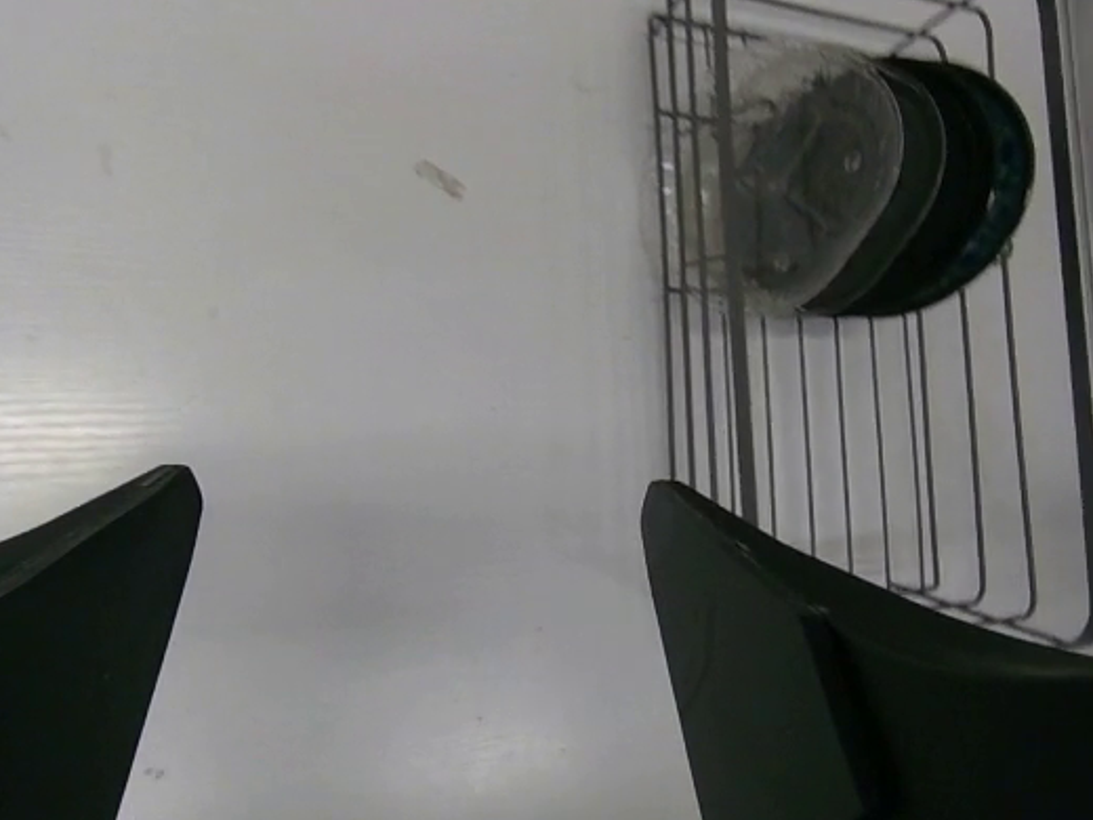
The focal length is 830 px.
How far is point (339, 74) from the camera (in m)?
0.446
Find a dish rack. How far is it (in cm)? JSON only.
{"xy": [923, 451], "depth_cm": 57.4}
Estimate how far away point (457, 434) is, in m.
0.454
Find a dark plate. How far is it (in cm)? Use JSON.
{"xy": [923, 169], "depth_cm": 39.9}
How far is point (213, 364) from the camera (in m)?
0.411
